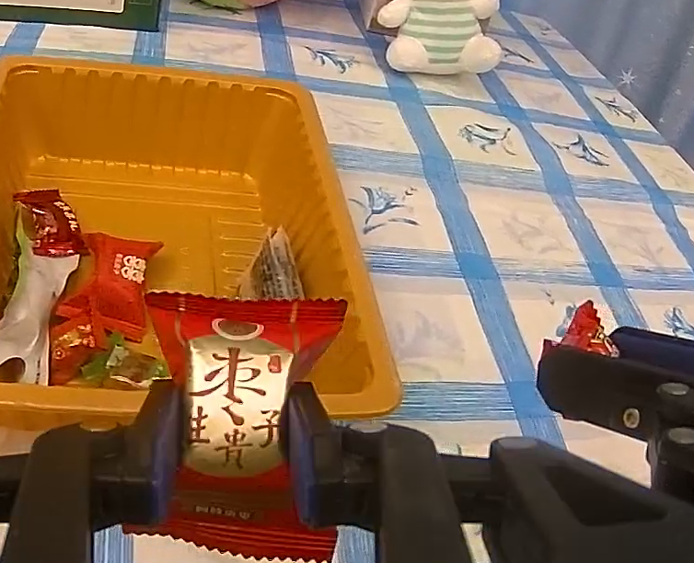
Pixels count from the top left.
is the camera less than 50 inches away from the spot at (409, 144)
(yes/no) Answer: yes
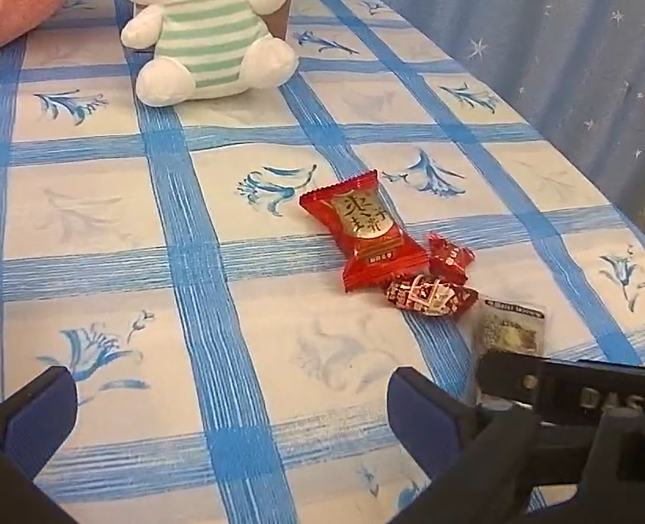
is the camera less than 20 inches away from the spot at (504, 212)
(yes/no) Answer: yes
